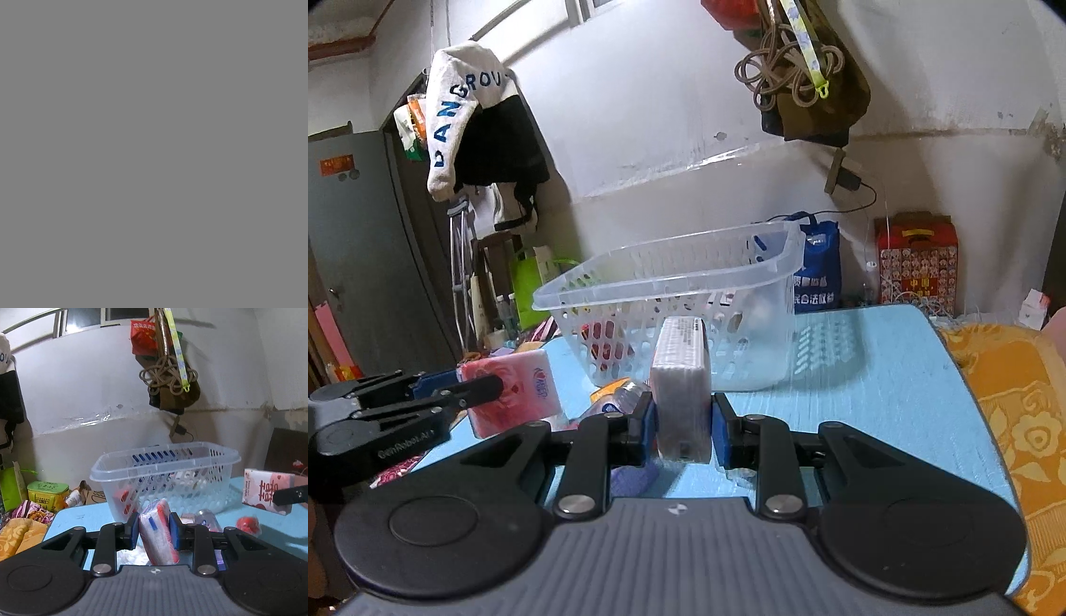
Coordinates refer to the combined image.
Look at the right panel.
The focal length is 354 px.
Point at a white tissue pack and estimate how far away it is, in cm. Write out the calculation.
Position in the image: (682, 375)
Edge pixels: (650, 389), (711, 389)
Size in the image = 711 - 650 = 61 px
Real size: about 2.1 cm
Distance = focal length * real size / size in the image = 354 * 2.1 / 61 = 12.2 cm
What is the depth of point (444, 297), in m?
2.140
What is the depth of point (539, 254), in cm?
121.9
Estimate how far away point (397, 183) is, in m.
1.807
